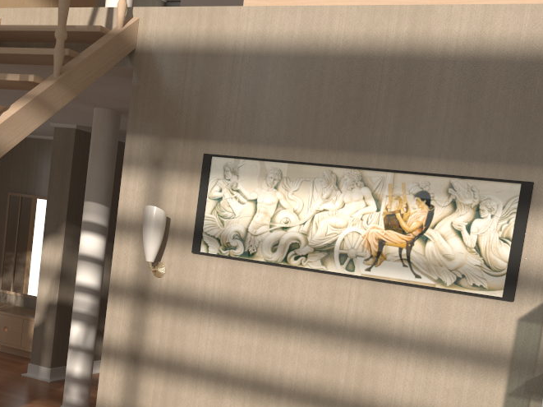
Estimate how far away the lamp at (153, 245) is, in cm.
362.9
